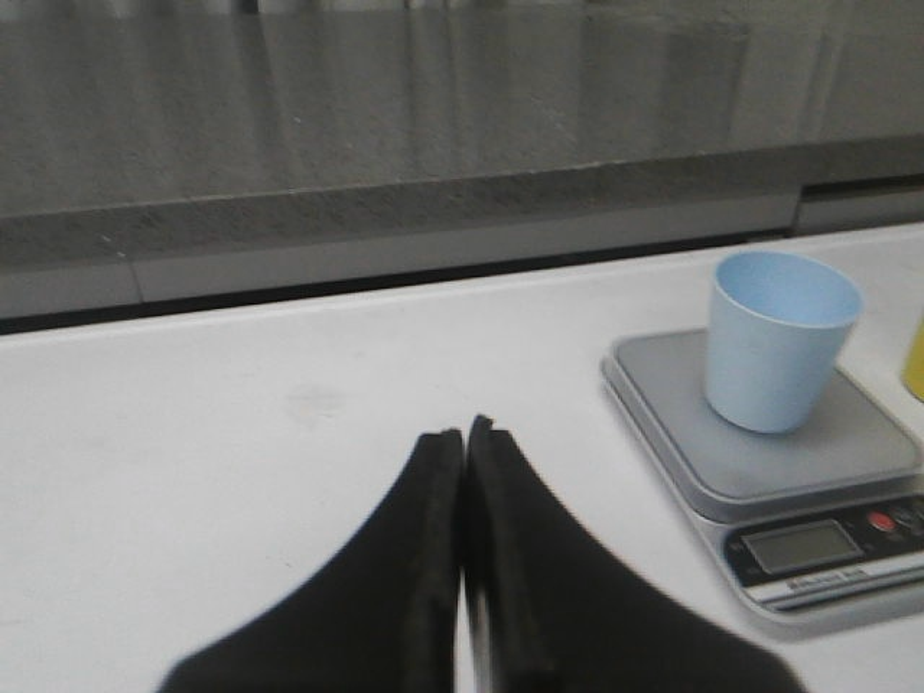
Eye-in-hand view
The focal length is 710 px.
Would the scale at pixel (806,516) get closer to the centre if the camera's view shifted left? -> no
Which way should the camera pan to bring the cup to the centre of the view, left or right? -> right
